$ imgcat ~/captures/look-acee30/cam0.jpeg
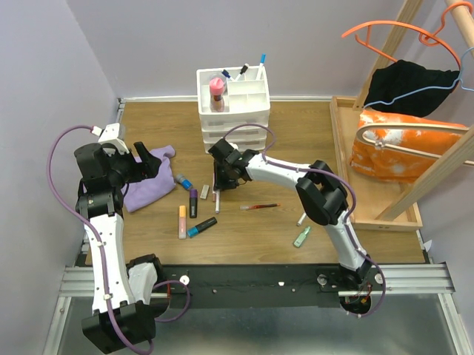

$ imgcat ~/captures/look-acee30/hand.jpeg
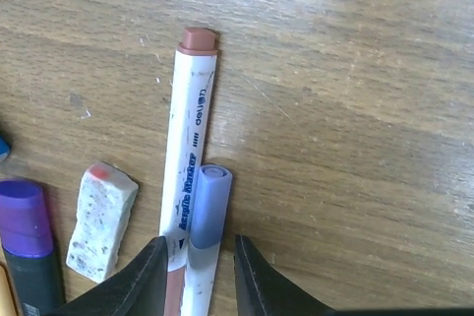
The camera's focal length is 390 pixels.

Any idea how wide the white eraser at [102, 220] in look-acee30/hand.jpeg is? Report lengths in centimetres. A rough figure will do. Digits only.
2
